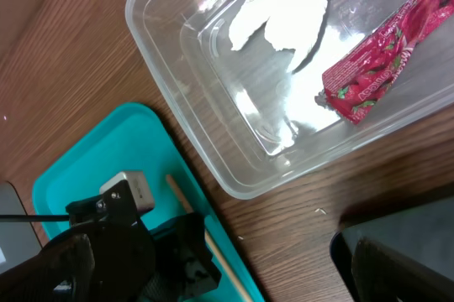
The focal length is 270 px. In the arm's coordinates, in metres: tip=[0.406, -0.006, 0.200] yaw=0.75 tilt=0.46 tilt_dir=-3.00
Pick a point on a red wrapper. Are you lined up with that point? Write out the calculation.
Red wrapper: pixel (359, 79)
Going straight down, the gripper lands at: (296, 151)
Error right in the picture ≈ 0.051 m
Error up in the picture ≈ 0.069 m
Picture right, in the arm's axes = (cos(yaw), sin(yaw)) = (cos(0.75), sin(0.75)) = (0.732, 0.682)
Picture up, in the arm's axes = (-sin(yaw), cos(yaw)) = (-0.682, 0.732)
Move = error right × picture right + error up × picture up = 0.051 × (0.732, 0.682) + 0.069 × (-0.682, 0.732) = (-0.010, 0.085) m
Target = tip + move = (0.406, -0.006) + (-0.010, 0.085) = (0.396, 0.079) m
Distance to move = √((-0.010)² + 0.085²) = 0.086 m
Lined up (within 0.02 m)? 0.086 ≥ 0.02, so no
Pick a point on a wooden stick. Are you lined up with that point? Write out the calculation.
Wooden stick: pixel (182, 197)
Going straight down, the gripper lands at: (296, 151)
Error right in the picture ≈ -0.137 m
Error up in the picture ≈ -0.069 m
Picture right, in the arm's axes = (cos(yaw), sin(yaw)) = (cos(0.75), sin(0.75)) = (0.732, 0.682)
Picture up, in the arm's axes = (-sin(yaw), cos(yaw)) = (-0.682, 0.732)
Move = error right × picture right + error up × picture up = -0.137 × (0.732, 0.682) + (-0.069) × (-0.682, 0.732) = (-0.053, -0.144) m
Target = tip + move = (0.406, -0.006) + (-0.053, -0.144) = (0.353, -0.150) m
Distance to move = √((-0.053)² + (-0.144)²) = 0.153 m
Lined up (within 0.02 m)? 0.153 ≥ 0.02, so no
